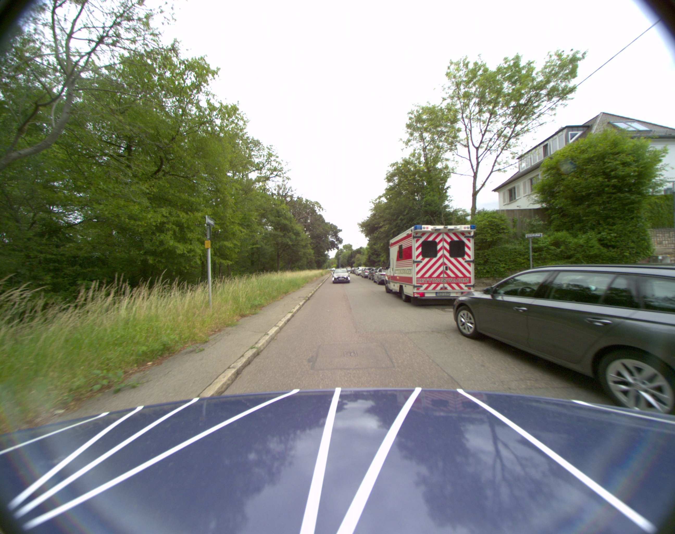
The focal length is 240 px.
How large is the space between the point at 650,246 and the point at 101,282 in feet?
76.9

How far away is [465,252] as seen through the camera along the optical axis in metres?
7.94

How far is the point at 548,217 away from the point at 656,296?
1719 centimetres

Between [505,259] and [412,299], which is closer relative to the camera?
[412,299]

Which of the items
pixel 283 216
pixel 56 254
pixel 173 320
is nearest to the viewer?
pixel 173 320

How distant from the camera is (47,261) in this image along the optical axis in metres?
6.93

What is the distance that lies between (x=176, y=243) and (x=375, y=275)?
53.0 ft

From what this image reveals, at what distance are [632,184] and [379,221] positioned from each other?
18.0m

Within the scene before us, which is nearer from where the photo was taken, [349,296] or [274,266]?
[349,296]

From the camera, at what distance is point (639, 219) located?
38.1 ft

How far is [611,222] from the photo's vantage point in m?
12.0

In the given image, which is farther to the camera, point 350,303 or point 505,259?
point 505,259

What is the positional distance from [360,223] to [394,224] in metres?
4.63

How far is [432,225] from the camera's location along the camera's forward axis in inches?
735

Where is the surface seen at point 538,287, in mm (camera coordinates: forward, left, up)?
(3336, -2815, -247)

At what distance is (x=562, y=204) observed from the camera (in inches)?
522

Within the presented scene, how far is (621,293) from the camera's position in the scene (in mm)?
2464

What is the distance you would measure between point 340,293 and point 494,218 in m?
10.2

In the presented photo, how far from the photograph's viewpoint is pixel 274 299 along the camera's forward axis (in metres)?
10.9

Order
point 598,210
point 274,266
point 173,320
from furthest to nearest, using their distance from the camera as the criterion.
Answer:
point 274,266 → point 598,210 → point 173,320

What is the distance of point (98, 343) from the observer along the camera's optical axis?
3.76m

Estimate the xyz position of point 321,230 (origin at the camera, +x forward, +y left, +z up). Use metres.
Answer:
(64.40, 4.73, 10.68)

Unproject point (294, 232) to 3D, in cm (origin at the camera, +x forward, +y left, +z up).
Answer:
(2743, 511, 426)
